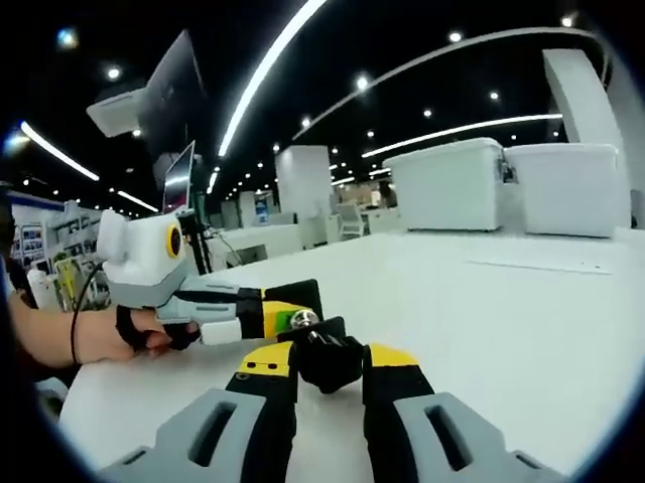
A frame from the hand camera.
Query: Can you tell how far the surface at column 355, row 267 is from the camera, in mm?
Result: 411
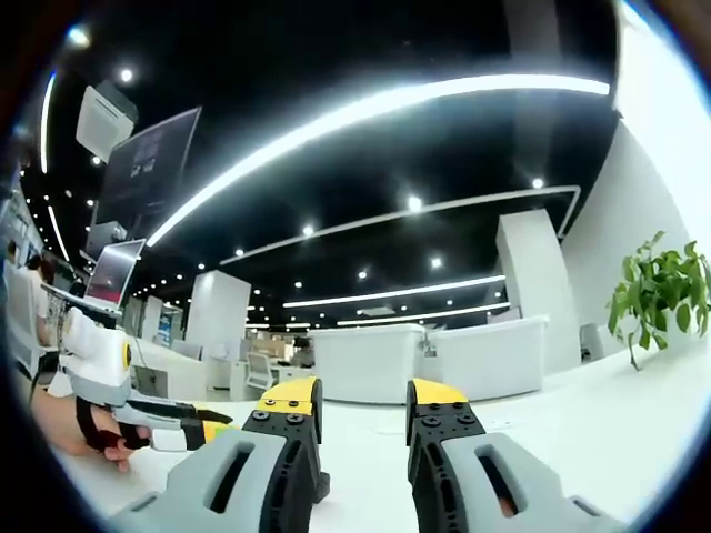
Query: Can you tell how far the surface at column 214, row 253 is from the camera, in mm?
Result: 4148
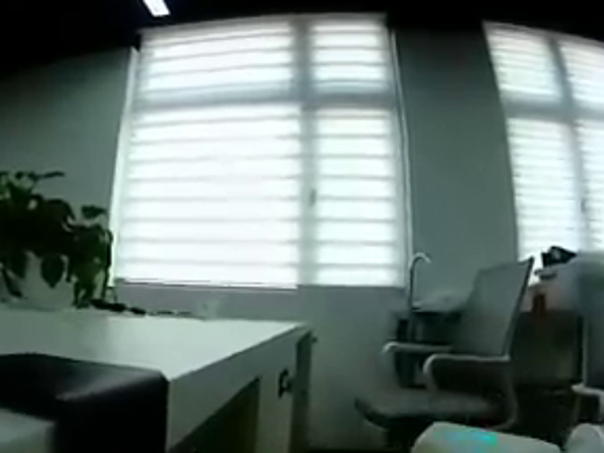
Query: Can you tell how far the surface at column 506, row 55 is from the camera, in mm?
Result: 2594
